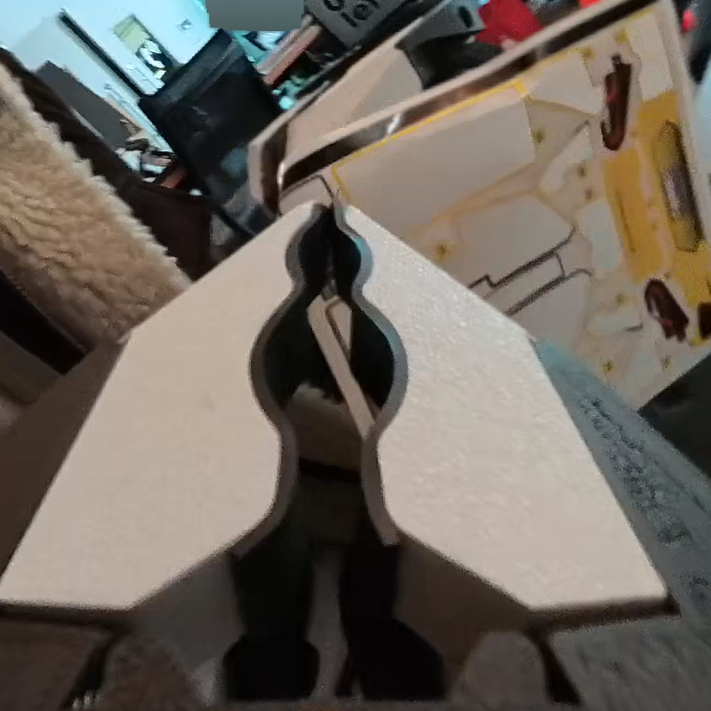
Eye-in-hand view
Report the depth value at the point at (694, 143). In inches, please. About 7.0 inches from the camera.
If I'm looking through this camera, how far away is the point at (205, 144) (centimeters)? Around 196.7 centimeters.
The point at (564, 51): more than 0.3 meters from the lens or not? No
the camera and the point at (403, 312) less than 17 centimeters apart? Yes
